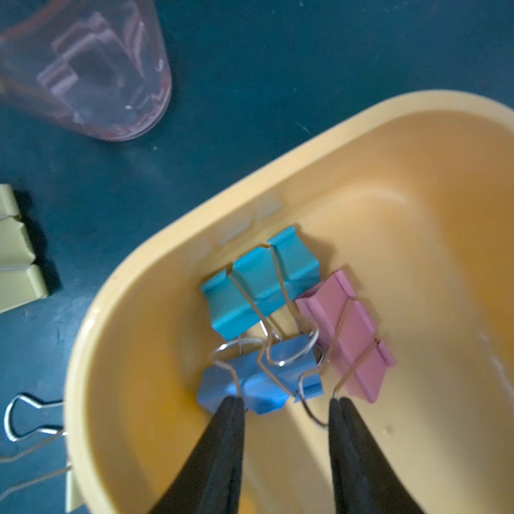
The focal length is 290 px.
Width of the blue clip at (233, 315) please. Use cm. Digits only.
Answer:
2.7
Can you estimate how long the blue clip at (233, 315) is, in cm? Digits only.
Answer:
5.1
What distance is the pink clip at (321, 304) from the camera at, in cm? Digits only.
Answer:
12.6
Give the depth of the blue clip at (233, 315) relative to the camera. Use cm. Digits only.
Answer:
12.4
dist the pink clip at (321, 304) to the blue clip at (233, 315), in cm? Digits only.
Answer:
3.8
